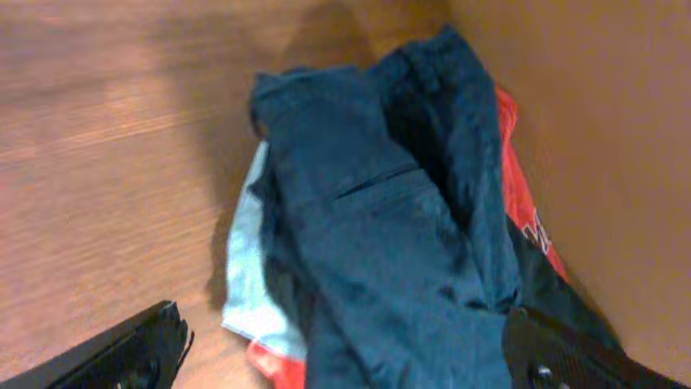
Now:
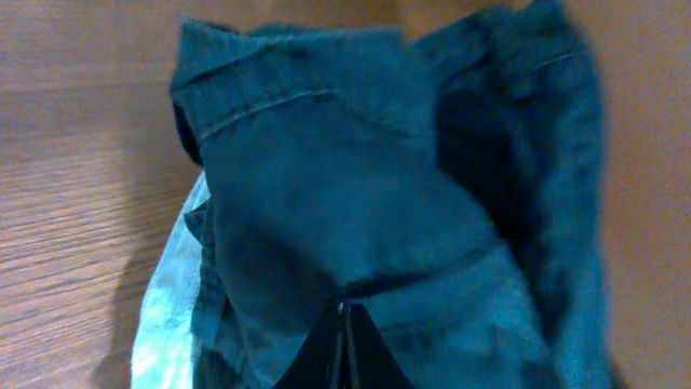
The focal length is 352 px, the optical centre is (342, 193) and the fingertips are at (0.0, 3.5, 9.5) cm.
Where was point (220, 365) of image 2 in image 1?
[276, 263]
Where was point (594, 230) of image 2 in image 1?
[485, 163]
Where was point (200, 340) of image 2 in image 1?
[264, 251]
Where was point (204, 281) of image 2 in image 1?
[264, 217]
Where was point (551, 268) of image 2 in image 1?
[460, 186]
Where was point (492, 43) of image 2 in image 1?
[412, 63]
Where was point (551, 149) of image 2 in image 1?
[451, 119]
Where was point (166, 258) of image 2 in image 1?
[238, 216]
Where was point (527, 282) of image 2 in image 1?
[439, 190]
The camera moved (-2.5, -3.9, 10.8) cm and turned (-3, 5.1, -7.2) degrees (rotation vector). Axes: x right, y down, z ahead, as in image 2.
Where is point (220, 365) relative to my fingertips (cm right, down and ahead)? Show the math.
In image 1: (276, 263)
Lens distortion: small
Corrected for the turn = (276, 263) rotated by (3, -5.1, 7.2) degrees = (236, 234)
Parallax in y = 234 - 365 = -131 px
Pixels from centre = 234 - 193 = 41 px
Depth = (focal length * move down - pixels from centre * move ahead) / parallax = (352 * (-3.9) - 41 * 10.8) / (-131) = (-1372.8 - 442.8) / (-131) = -1815.6 / (-131) = 13.9 cm
Right of the camera = (x - centre x) * depth / focal length = (220 - 342) * 13.9 / 352 = -4.8 cm
Down from the camera = (y - centre y) * depth / focal length = (365 - 193) * 13.9 / 352 = 6.8 cm
From the fingertips = (right, down, depth) - fingertips = (-4.8, 6.8, 13.9) - (0.0, 3.5, 9.5) = (-4.8, 3.3, 4.4) cm
Between the fingers? no
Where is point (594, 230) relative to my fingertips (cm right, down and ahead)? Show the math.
In image 1: (485, 163)
Lens distortion: small
Corrected for the turn = (485, 163) rotated by (3, -5.1, 7.2) degrees = (454, 161)
Parallax in x = 454 - 594 = -140 px
Pixels from centre = 454 - 342 = 112 px
Depth = (focal length * move right - pixels from centre * move ahead) / parallax = (352 * (-2.5) - 112 * 10.8) / (-140) = (-880 - 1209.6) / (-140) = -2089.6 / (-140) = 14.9 cm
Right of the camera = (x - centre x) * depth / focal length = (594 - 342) * 14.9 / 352 = 10.7 cm
Down from the camera = (y - centre y) * depth / focal length = (230 - 193) * 14.9 / 352 = 1.6 cm
From the fingertips = (right, down, depth) - fingertips = (10.7, 1.6, 14.9) - (0.0, 3.5, 9.5) = (10.7, -1.9, 5.4) cm
Between the fingers? no
